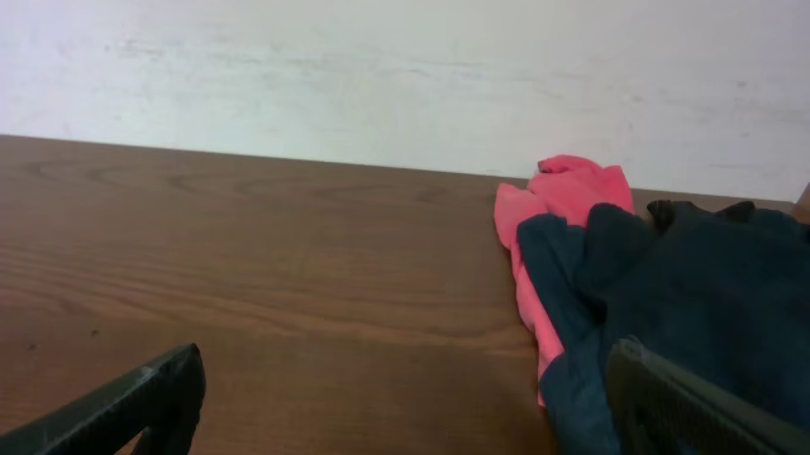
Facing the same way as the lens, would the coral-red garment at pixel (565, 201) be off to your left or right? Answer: Right
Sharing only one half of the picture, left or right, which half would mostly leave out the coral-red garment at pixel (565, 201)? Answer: Left
